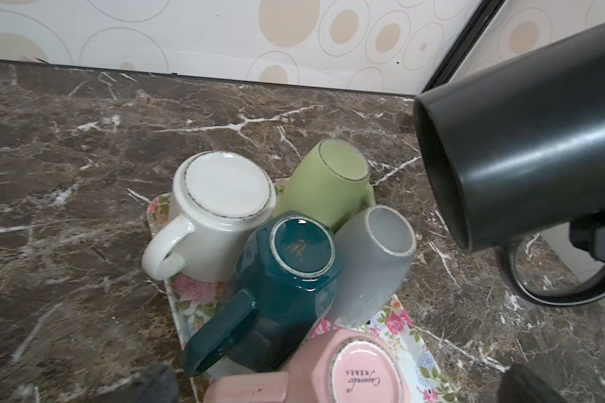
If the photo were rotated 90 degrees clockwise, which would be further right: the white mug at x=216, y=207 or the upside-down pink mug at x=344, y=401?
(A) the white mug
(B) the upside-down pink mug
A
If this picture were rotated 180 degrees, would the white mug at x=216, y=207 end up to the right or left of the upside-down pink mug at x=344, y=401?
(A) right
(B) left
A
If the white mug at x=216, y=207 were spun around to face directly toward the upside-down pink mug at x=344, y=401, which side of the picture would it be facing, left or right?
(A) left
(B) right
B
